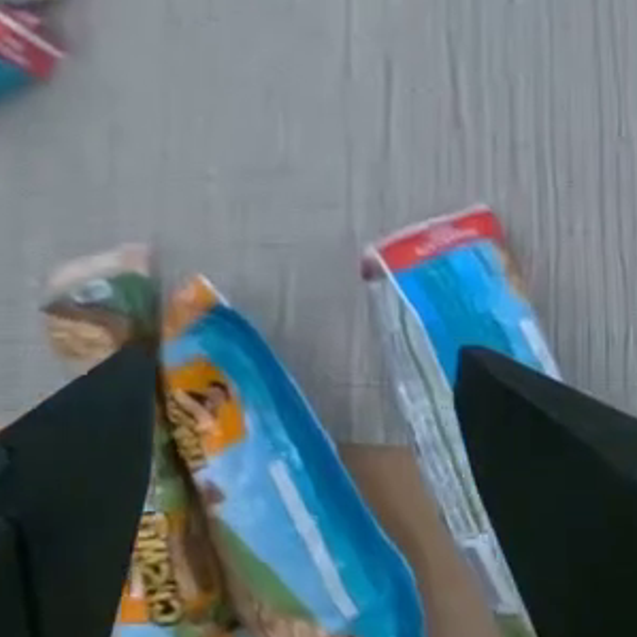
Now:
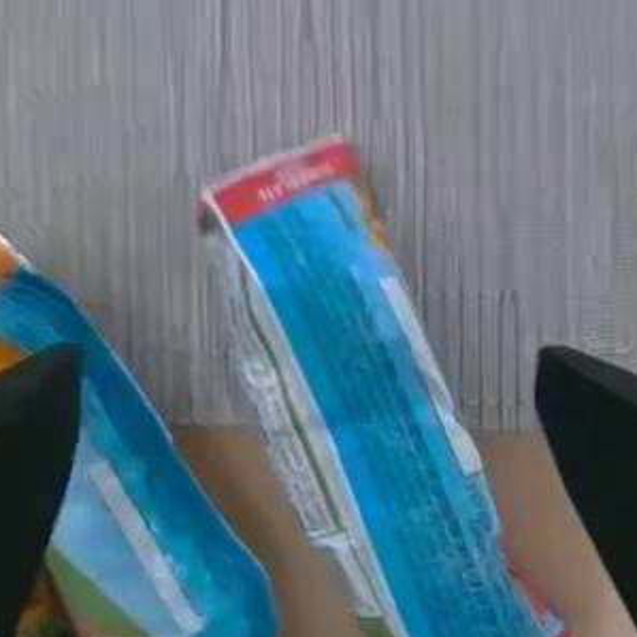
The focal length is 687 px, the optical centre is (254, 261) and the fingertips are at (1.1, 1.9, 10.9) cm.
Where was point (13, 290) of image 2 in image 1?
[211, 321]
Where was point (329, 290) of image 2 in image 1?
[475, 325]
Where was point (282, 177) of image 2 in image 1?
[434, 236]
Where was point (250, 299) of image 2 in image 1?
[408, 332]
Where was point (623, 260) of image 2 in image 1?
out of view
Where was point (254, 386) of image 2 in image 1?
[410, 407]
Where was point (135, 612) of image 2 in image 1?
[302, 594]
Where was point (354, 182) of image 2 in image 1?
[496, 241]
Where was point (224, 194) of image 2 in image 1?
[387, 249]
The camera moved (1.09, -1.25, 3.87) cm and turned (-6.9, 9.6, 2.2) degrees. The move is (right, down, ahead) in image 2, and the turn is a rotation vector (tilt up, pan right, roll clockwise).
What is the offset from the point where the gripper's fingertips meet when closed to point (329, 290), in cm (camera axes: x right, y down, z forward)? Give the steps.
Same point in image 1: (475, 325)
Lens distortion: small
With the camera's turn undone = (475, 325) rotated by (6.9, -9.6, -2.2) degrees = (353, 235)
Parallax in y = 235 - 290 = -55 px
Pixels from centre = 235 - 261 = -26 px
Depth = (focal length * move down - pixels from centre * move ahead) / parallax = (687 * (-1.25) - (-26) * 3.87) / (-55) = (-858.75 - (-100.62)) / (-55) = -758.13 / (-55) = 13.8 cm
Right of the camera = (x - centre x) * depth / focal length = (329 - 254) * 13.8 / 687 = 1.5 cm
Down from the camera = (y - centre y) * depth / focal length = (290 - 261) * 13.8 / 687 = 0.6 cm
Offset = (right, down, depth) - fingertips = (1.5, 0.6, 13.8) - (1.1, 1.9, 10.9) = (0.4, -1.3, 2.9) cm
Between the fingers? no
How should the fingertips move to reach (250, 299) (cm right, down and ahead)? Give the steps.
Same point in image 1: (408, 332)
Lens distortion: small
With the camera's turn undone = (408, 332) rotated by (6.9, -9.6, -2.2) degrees = (291, 245)
Parallax in y = 245 - 299 = -54 px
Pixels from centre = 245 - 261 = -16 px
Depth = (focal length * move down - pixels from centre * move ahead) / parallax = (687 * (-1.25) - (-16) * 3.87) / (-54) = (-858.75 - (-61.92)) / (-54) = -796.83 / (-54) = 14.8 cm
Right of the camera = (x - centre x) * depth / focal length = (250 - 254) * 14.8 / 687 = -0.1 cm
Down from the camera = (y - centre y) * depth / focal length = (299 - 261) * 14.8 / 687 = 0.8 cm
Offset = (right, down, depth) - fingertips = (-0.1, 0.8, 14.8) - (1.1, 1.9, 10.9) = (-1.2, -1.1, 3.9) cm
Between the fingers? no
